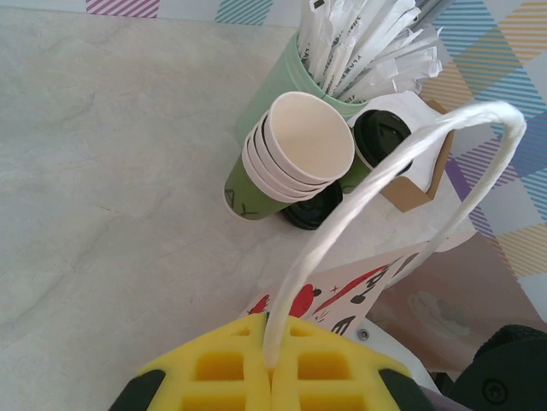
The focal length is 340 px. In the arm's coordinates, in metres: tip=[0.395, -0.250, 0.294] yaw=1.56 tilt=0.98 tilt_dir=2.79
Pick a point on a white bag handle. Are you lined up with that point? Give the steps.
White bag handle: at (318, 244)
Spot straight below the gripper: (138, 357)
Gap right in the picture ≈ -0.005 m, after correcting for the viewing angle (in raw pixels, the point is right of the landing spot)
Gap up in the picture ≈ 0.015 m
Picture right, in the arm's axes = (cos(yaw), sin(yaw)) = (cos(1.56), sin(1.56)) = (0.011, 1.000)
Picture up, in the arm's axes = (-sin(yaw), cos(yaw)) = (-1.000, 0.011)
Move = gap right * picture right + gap up * picture up = -0.005 * (0.011, 1.000) + 0.015 * (-1.000, 0.011) = (-0.015, -0.005) m
Target = tip + move = (0.395, -0.250) + (-0.015, -0.005) = (0.380, -0.255) m
Distance to move = sqrt((-0.015)^2 + (-0.005)^2) = 0.016 m
Lined up (within 0.02 m)? 0.016 < 0.02, so yes
